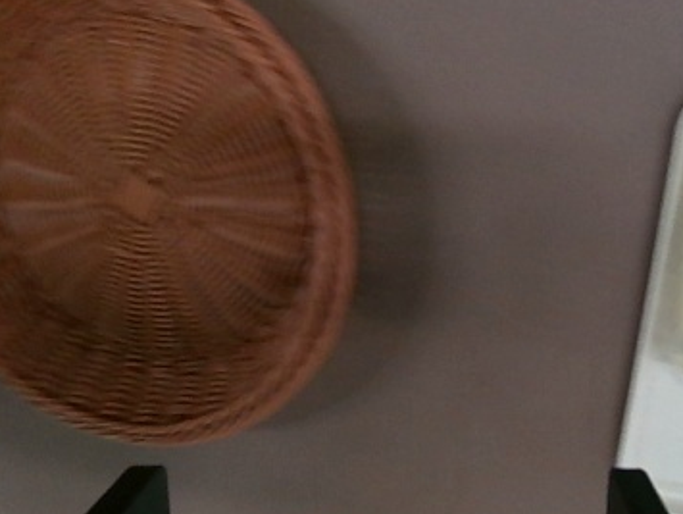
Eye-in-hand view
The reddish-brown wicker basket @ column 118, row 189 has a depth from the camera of 19 in.
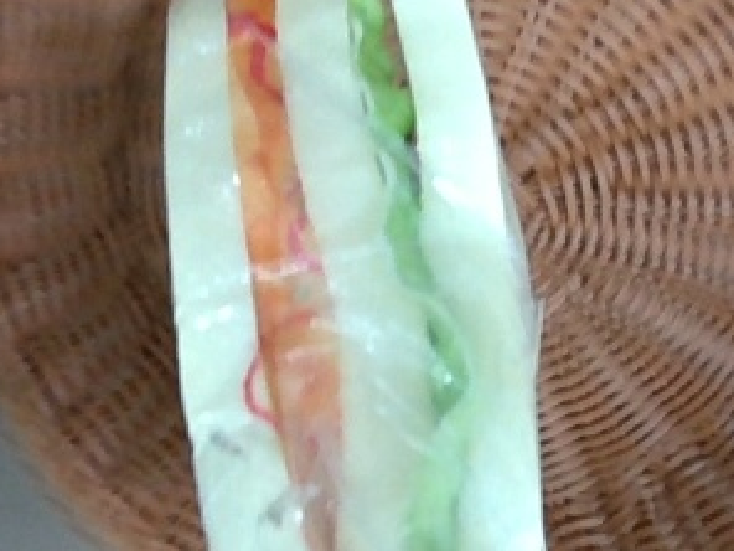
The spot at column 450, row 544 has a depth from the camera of 4 in.
